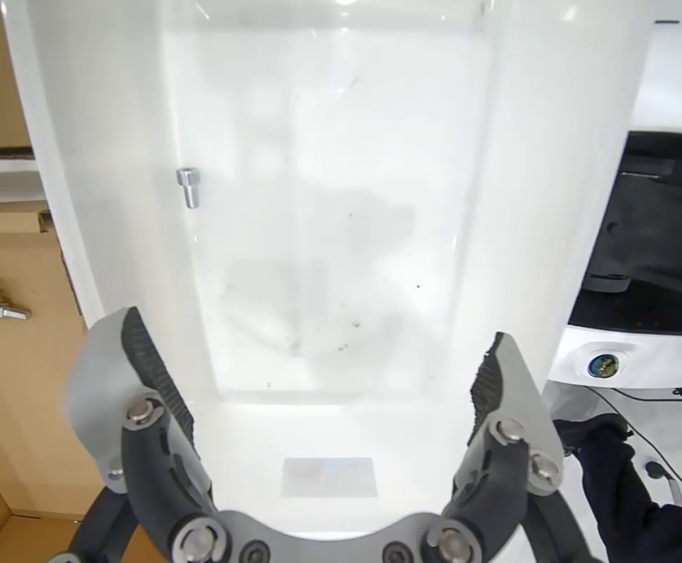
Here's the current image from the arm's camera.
<question>Camera-to-point (385, 442) range? Roughly is fine.</question>
<answer>Approx. 279 millimetres.</answer>
<question>Length of the straight line joining point (334, 430) and point (159, 114)? Roughly is fine.</question>
<answer>Approx. 253 millimetres.</answer>
<question>Checking: how far is point (26, 539) from my camera right now? Roughly is fine.</question>
<answer>Approx. 259 millimetres.</answer>
<question>Which would the camera see as farther away: point (560, 181) or point (14, 506)?</question>
<answer>Point (14, 506).</answer>
<question>What is the distance between the camera and point (316, 37)? Roughly is fine.</question>
<answer>Approx. 187 millimetres.</answer>
